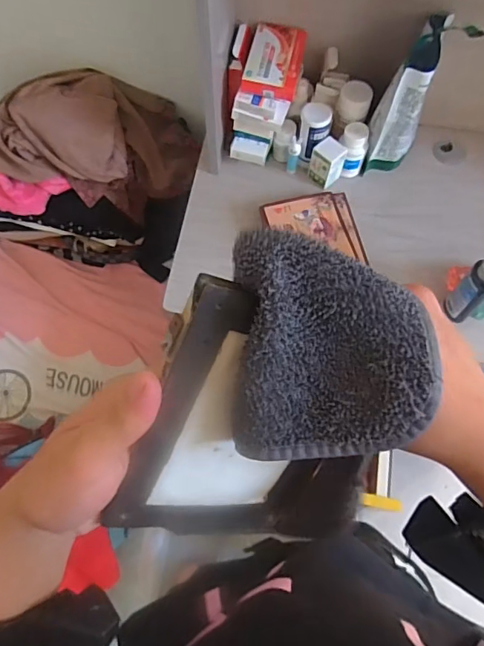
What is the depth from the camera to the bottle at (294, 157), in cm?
80.1
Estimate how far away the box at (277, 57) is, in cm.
73.1
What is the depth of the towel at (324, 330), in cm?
22.8
